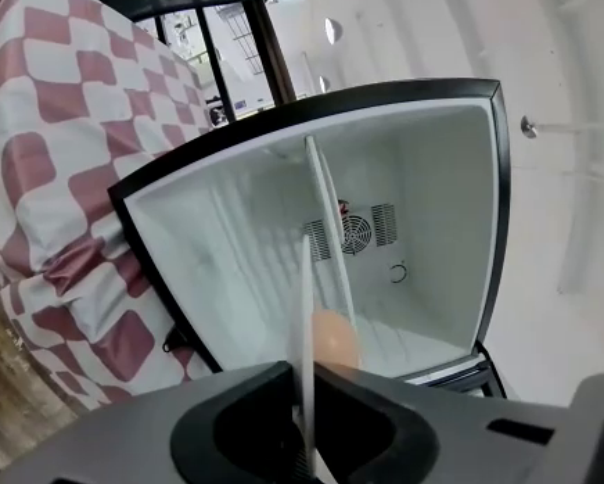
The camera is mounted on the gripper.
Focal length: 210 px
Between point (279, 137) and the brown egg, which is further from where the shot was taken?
point (279, 137)
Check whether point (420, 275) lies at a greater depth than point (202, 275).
yes
